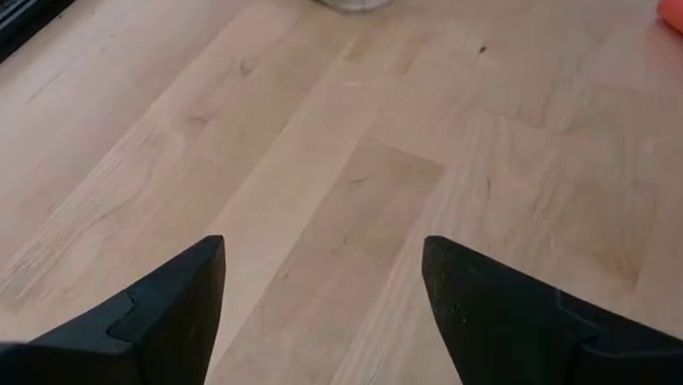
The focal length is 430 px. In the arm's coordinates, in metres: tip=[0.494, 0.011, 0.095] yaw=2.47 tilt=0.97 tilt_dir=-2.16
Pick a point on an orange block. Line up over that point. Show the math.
Orange block: pixel (681, 4)
Spot straight below the gripper: (332, 356)
Offset right in the picture ≈ 0.205 m
Offset up in the picture ≈ 0.169 m
Picture right, in the arm's axes = (cos(yaw), sin(yaw)) = (cos(2.47), sin(2.47)) = (-0.783, 0.622)
Picture up, in the arm's axes = (-sin(yaw), cos(yaw)) = (-0.622, -0.783)
Move = offset right × picture right + offset up × picture up = 0.205 × (-0.783, 0.622) + 0.169 × (-0.622, -0.783) = (-0.266, -0.005) m
Goal = tip + move = (0.494, 0.011) + (-0.266, -0.005) = (0.228, 0.006) m
Distance to move = √((-0.266)² + (-0.005)²) = 0.266 m
Lined up before moving (within 0.02 m)? 0.266 ≥ 0.02, so no
